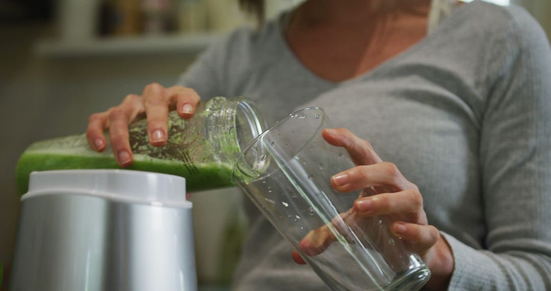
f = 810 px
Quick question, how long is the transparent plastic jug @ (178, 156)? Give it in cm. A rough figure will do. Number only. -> 19
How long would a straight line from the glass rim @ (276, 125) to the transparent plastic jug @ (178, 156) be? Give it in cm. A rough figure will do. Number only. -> 8
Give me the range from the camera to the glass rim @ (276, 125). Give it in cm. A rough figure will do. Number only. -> 57
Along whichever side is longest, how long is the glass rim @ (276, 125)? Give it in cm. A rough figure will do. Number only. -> 8
